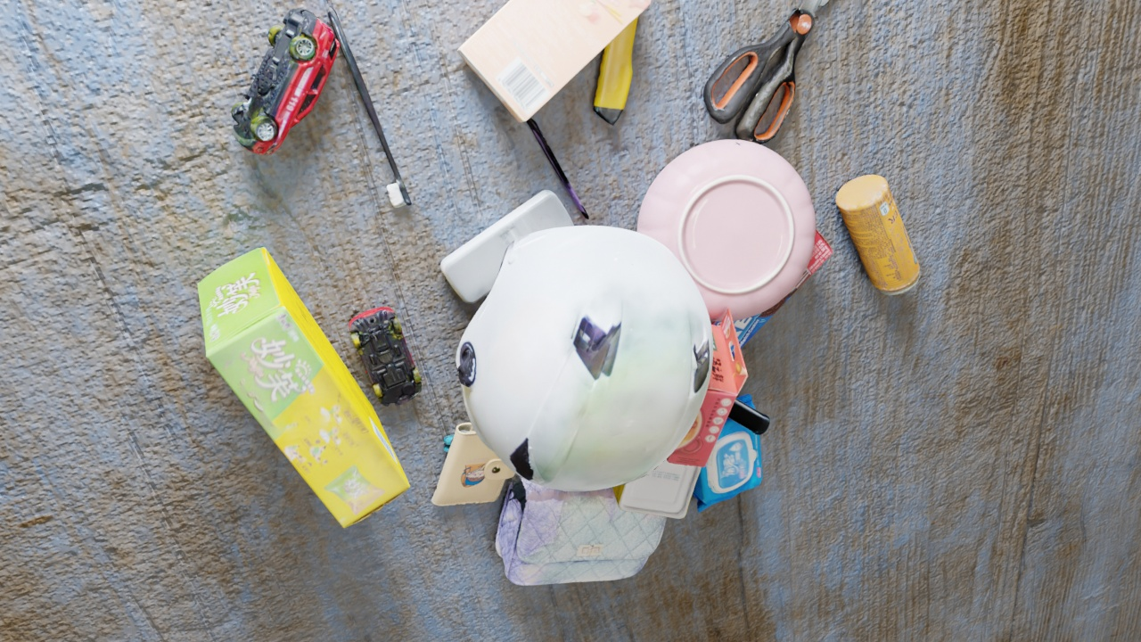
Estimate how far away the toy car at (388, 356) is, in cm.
80.5
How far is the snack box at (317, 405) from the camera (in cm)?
71.8
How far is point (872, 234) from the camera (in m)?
0.925
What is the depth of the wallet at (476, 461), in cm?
89.6
